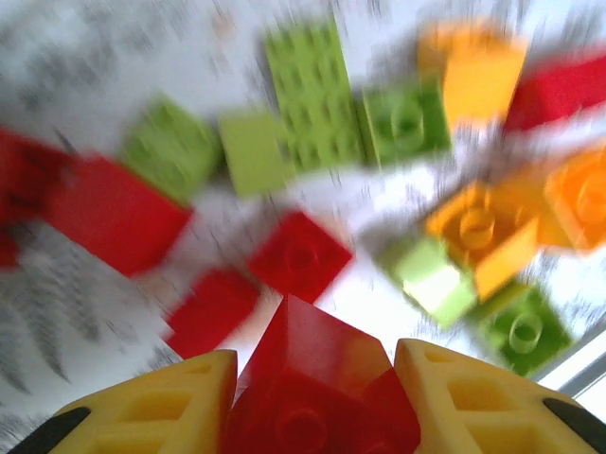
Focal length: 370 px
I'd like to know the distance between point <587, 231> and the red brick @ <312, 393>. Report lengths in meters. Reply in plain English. A straight line from point <587, 231> to the red brick @ <312, 393> would be 0.124 m long.
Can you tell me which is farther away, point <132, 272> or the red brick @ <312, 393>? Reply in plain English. Looking at point <132, 272> and the red brick @ <312, 393>, the one further back is point <132, 272>.
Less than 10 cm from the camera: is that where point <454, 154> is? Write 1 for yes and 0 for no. 0
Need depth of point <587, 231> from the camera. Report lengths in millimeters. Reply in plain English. Along the camera's viewing axis, point <587, 231> is 132 mm out.
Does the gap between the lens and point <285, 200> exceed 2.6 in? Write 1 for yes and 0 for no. 1
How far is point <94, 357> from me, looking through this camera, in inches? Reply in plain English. From the viewpoint of this photo, point <94, 357> is 6.5 in away.
